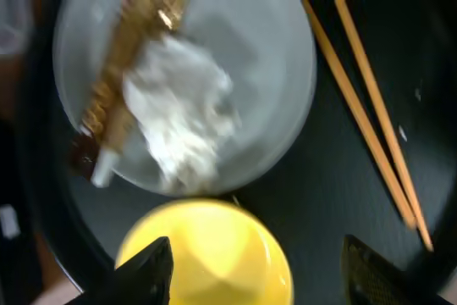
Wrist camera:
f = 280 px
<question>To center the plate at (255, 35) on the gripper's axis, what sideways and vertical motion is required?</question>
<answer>The gripper should go 2 millimeters to the left and 61 millimeters up.</answer>
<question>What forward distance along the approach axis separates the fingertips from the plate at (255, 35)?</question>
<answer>Something like 155 millimeters.</answer>
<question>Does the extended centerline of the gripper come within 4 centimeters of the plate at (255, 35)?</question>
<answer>no</answer>
